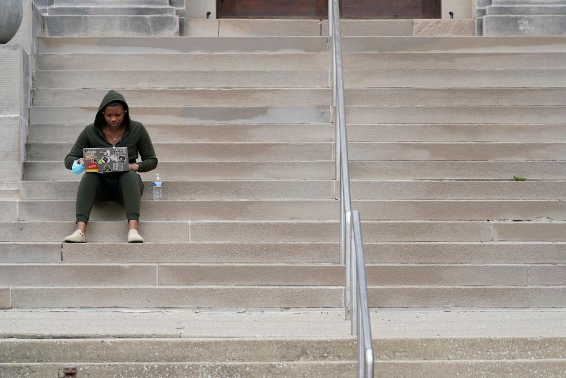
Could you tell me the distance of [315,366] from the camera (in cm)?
981

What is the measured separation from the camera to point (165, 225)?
1421 cm

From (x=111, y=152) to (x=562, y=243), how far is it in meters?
3.57

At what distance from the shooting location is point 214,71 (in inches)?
716

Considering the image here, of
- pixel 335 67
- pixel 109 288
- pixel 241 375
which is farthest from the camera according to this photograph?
pixel 335 67

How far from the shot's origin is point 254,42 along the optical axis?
63.4ft

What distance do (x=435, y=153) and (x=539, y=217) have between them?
66.7 inches

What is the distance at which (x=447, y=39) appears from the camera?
19.4m

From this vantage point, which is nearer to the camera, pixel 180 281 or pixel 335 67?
pixel 180 281

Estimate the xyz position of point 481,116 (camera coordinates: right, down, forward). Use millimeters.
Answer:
(1894, -693, 17156)

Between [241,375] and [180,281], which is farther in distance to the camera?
[180,281]

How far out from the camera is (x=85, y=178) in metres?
14.1

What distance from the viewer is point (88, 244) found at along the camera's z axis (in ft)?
44.8

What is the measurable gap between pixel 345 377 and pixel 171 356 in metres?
0.98

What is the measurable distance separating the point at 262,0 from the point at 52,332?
13.3 m

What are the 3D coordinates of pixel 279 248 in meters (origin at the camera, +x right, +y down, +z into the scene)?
(-0.02, 0.45, 13.66)

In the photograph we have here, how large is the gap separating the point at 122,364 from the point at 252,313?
2761mm

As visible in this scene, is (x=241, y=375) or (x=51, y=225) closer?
(x=241, y=375)

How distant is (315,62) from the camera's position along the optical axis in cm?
1859

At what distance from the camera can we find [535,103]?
57.9 ft

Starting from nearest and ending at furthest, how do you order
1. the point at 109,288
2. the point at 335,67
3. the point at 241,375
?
the point at 241,375 → the point at 109,288 → the point at 335,67

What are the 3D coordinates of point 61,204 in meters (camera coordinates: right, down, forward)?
(-1.80, 0.12, 14.67)

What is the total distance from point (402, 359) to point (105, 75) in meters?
8.47
